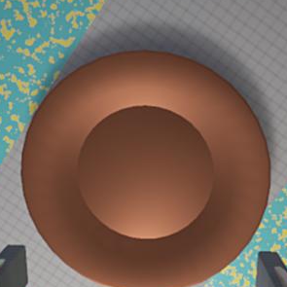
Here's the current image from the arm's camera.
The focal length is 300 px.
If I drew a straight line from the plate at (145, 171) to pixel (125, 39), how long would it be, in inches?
~5.5 in.
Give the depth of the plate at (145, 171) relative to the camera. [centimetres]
~31.9 cm.
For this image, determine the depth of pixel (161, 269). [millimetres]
~327 mm.
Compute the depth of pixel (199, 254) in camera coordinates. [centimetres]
~32.0 cm.
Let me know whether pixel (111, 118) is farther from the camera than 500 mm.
No.
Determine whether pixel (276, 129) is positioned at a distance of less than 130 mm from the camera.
No.
